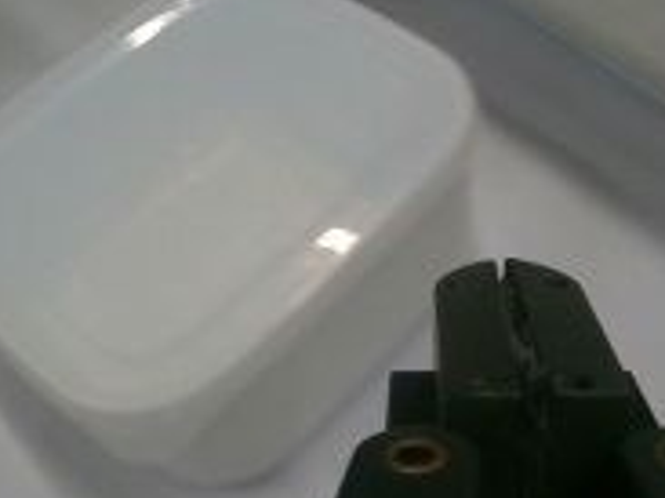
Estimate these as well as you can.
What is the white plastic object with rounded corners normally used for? It looks like a plastic container, which is normally used for storing things such as food.
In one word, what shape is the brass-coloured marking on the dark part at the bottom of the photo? Ring
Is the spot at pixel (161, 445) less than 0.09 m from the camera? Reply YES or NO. NO
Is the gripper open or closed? The gripper is closed or very nearly closed, with only a thin gap between its fingers.
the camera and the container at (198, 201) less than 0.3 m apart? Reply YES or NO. YES
